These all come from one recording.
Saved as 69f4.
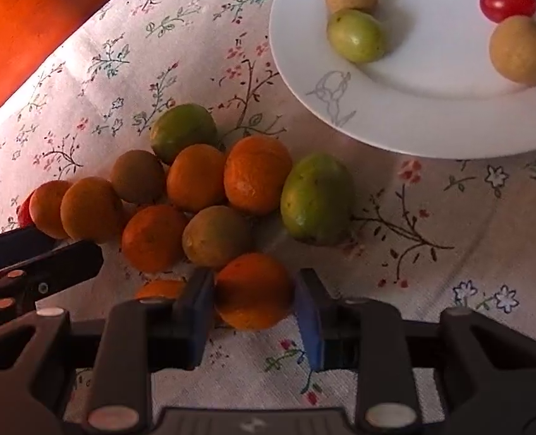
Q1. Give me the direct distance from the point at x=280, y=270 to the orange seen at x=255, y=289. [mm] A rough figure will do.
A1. 10

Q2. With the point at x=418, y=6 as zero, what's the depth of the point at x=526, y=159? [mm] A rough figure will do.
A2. -45

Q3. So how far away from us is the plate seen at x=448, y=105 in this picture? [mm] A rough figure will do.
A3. 173

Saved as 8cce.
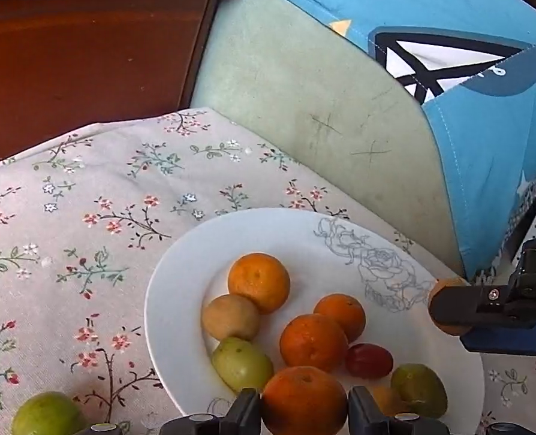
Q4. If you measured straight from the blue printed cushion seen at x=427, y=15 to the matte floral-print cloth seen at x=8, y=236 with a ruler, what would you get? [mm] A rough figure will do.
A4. 324

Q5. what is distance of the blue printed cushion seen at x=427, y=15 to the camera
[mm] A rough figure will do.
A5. 295

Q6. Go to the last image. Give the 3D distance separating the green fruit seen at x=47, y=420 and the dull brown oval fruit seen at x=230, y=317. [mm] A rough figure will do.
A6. 102

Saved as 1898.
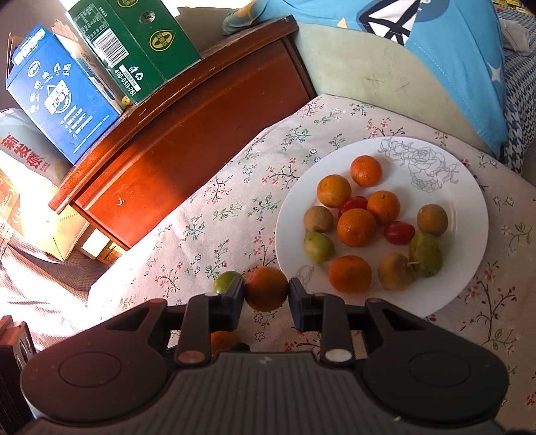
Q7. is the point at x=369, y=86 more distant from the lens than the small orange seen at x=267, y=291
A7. Yes.

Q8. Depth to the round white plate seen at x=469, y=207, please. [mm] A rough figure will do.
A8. 158

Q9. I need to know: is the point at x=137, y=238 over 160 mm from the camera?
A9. Yes.

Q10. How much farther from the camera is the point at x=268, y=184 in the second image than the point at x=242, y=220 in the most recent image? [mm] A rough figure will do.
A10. 54

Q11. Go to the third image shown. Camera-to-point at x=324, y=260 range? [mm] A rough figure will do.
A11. 206

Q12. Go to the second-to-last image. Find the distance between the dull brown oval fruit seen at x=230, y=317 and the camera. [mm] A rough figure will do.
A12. 216

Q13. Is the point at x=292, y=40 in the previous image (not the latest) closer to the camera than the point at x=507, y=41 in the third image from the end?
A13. No.

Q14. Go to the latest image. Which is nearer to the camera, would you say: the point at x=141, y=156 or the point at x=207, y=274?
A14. point at x=207, y=274

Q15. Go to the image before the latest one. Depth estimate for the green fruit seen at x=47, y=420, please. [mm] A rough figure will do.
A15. 147

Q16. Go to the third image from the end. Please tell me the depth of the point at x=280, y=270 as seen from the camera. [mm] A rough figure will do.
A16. 147

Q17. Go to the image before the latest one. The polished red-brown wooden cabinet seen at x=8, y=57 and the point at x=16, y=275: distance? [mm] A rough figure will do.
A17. 158

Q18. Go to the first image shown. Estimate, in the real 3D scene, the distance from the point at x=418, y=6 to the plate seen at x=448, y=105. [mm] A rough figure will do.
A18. 65

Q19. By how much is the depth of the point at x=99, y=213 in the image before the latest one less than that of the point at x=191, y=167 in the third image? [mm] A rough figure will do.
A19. 97

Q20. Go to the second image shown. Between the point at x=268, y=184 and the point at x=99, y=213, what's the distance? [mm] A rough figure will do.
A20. 137

